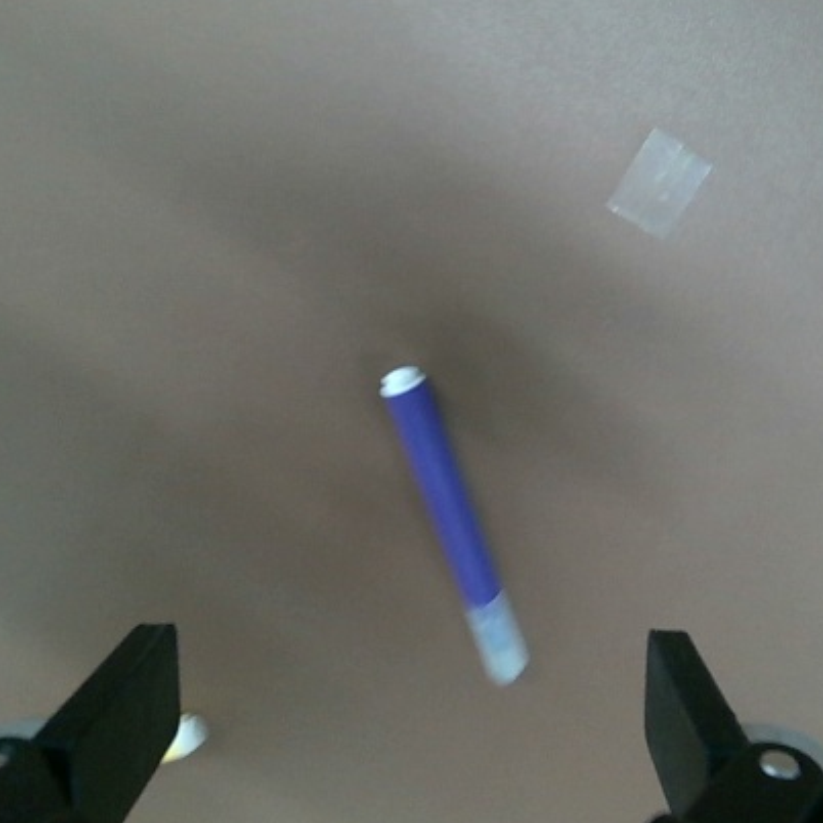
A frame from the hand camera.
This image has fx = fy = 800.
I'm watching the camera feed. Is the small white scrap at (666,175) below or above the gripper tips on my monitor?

above

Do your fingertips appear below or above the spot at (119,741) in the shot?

above

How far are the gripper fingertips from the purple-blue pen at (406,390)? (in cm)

13.2

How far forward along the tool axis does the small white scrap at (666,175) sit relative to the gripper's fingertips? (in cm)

11.0

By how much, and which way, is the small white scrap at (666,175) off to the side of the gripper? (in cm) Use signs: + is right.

7.7

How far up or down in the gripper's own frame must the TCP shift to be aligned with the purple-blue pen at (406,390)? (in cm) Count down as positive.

-3.6

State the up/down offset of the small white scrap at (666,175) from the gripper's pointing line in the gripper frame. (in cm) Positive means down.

-11.0

